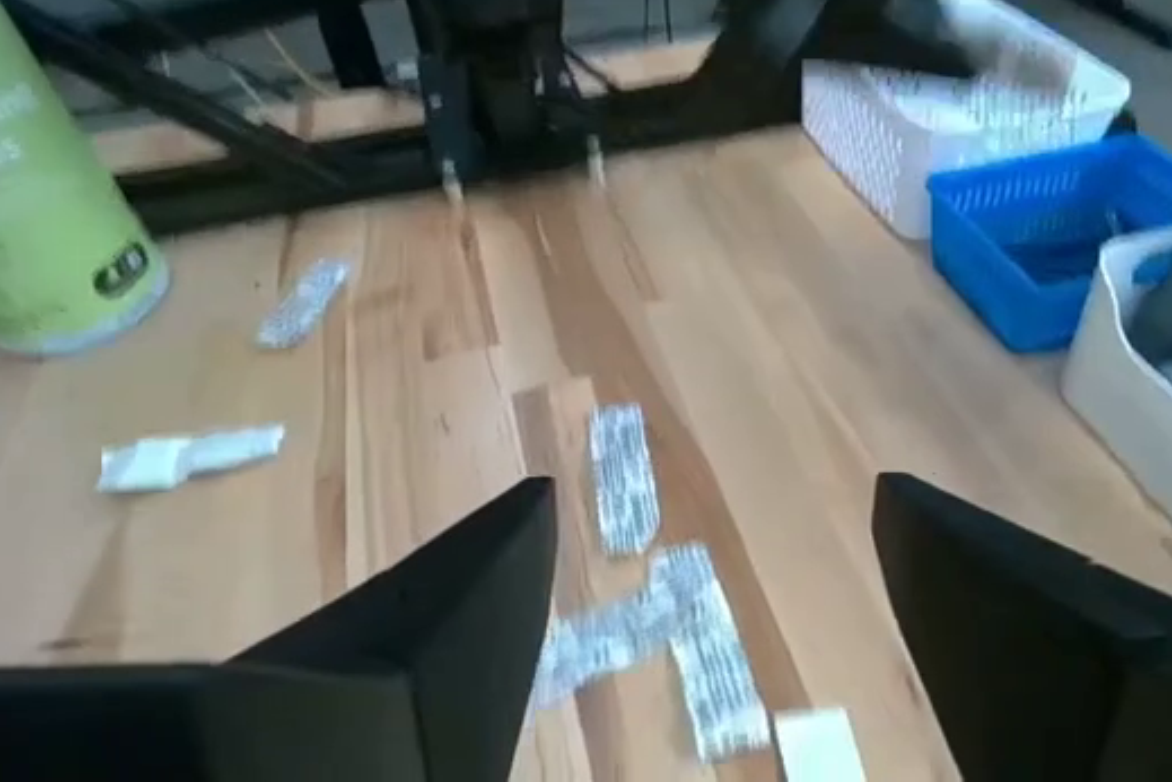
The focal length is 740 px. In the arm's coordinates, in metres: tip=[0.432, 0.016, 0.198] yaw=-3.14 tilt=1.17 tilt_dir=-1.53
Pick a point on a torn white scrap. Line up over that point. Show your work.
Torn white scrap: pixel (150, 466)
Where the gripper would land: below the picture
Gap right in the picture ≈ -0.282 m
Gap up in the picture ≈ 0.165 m
Picture right, in the arm's axes = (cos(yaw), sin(yaw)) = (cos(-3.14), sin(-3.14)) = (-1.000, -0.002)
Picture up, in the arm's axes = (-sin(yaw), cos(yaw)) = (0.002, -1.000)
Move = gap right × picture right + gap up × picture up = -0.282 × (-1.000, -0.002) + 0.165 × (0.002, -1.000) = (0.282, -0.164) m
New position = tip + move = (0.432, 0.016) + (0.282, -0.164) = (0.714, -0.148) m
Length of the move = √(0.282² + (-0.164)²) = 0.326 m
Lined up to begin with (within 0.02 m)? 0.326 ≥ 0.02, so no
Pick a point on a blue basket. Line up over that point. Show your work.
Blue basket: pixel (1028, 213)
Where the gripper would land: below the picture
Gap right in the picture ≈ 0.212 m
Gap up in the picture ≈ 0.344 m
Picture right, in the arm's axes = (cos(yaw), sin(yaw)) = (cos(-3.14), sin(-3.14)) = (-1.000, -0.002)
Picture up, in the arm's axes = (-sin(yaw), cos(yaw)) = (0.002, -1.000)
Move = gap right × picture right + gap up × picture up = 0.212 × (-1.000, -0.002) + 0.344 × (0.002, -1.000) = (-0.211, -0.344) m
New position = tip + move = (0.432, 0.016) + (-0.211, -0.344) = (0.221, -0.328) m
Length of the move = √((-0.211)² + (-0.344)²) = 0.404 m
Lined up to begin with (within 0.02 m)? 0.404 ≥ 0.02, so no
